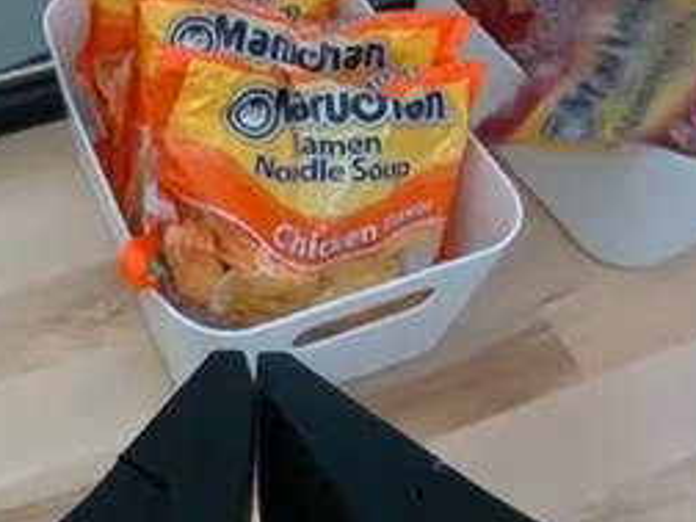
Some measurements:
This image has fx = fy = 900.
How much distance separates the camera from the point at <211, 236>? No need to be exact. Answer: 33 centimeters.
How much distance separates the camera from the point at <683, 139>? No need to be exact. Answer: 40 centimeters.
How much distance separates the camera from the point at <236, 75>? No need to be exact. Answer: 33 centimeters.
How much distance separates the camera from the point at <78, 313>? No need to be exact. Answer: 38 centimeters.
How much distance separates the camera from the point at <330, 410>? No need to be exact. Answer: 9 centimeters.
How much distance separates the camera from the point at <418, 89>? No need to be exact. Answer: 35 centimeters.
